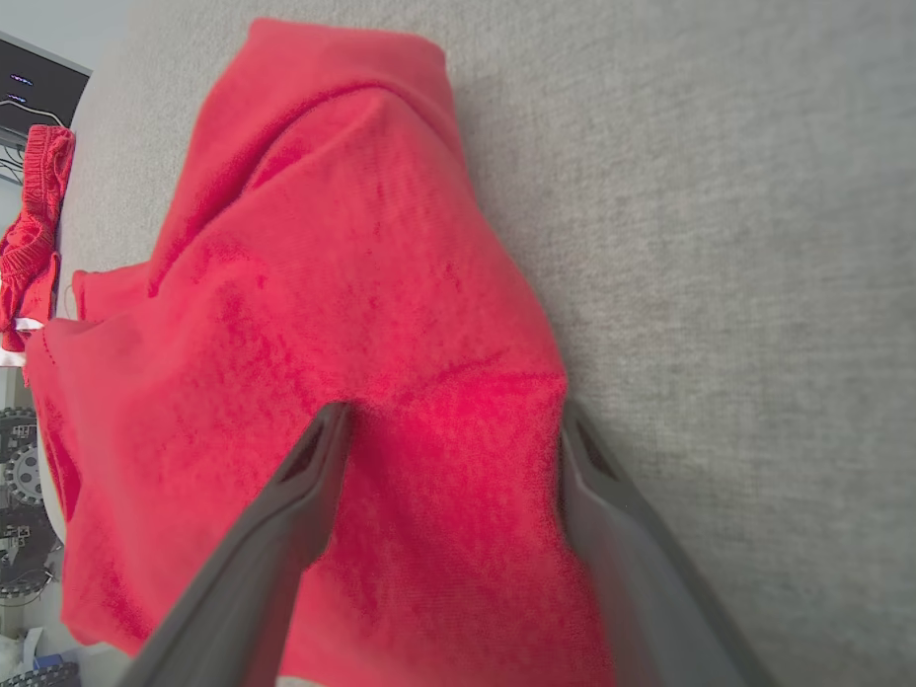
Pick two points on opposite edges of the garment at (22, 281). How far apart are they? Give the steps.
Real size ≈ 21.6 cm
Edge pixels: (9, 365), (48, 127)
Apparent size = sqrt((48 - 9)^2 + (365 - 127)^2) = 241 px
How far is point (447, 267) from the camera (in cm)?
9.0
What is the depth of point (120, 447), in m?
0.126
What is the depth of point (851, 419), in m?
0.064
